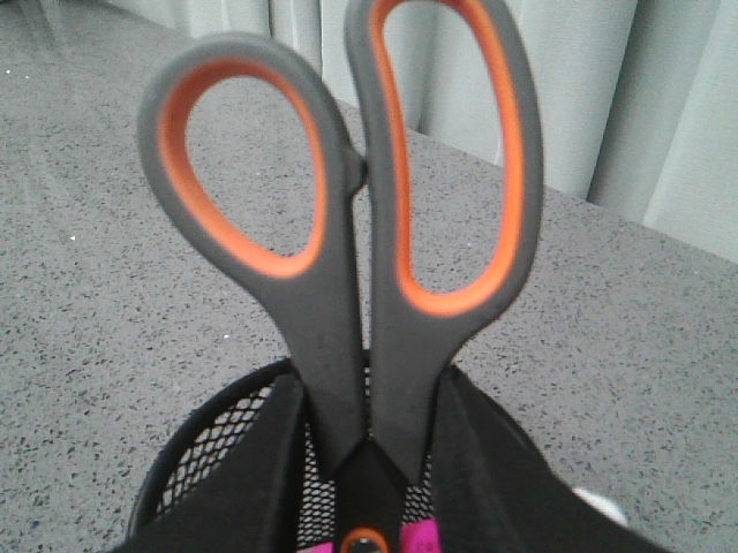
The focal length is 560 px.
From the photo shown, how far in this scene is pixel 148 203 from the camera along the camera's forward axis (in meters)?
0.37

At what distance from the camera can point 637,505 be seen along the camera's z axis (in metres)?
0.22

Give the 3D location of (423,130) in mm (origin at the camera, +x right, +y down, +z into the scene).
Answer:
(47, -124, 522)

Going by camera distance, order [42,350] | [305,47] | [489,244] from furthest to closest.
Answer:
1. [305,47]
2. [489,244]
3. [42,350]

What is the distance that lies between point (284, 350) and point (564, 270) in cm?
17.4

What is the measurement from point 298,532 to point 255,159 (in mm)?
368

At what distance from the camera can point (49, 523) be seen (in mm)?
202

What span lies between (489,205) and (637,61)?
0.433 feet

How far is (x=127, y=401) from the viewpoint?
0.24 meters

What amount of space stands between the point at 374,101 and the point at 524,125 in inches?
1.08

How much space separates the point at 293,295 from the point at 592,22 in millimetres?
332

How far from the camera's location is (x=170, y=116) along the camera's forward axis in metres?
0.10

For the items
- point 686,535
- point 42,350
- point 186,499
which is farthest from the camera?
point 42,350

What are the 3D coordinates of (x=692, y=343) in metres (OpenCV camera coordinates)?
(0.165, 0.041, 0.294)

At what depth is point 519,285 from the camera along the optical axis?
106 mm

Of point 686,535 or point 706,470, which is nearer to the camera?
point 686,535

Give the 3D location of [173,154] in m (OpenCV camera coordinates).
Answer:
(-0.036, -0.020, 0.104)

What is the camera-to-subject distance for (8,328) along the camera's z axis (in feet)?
0.90

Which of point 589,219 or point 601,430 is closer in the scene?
point 601,430

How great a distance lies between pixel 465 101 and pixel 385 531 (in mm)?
414

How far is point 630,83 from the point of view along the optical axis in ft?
1.25

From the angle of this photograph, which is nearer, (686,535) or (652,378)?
(686,535)

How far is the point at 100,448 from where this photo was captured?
0.23 m
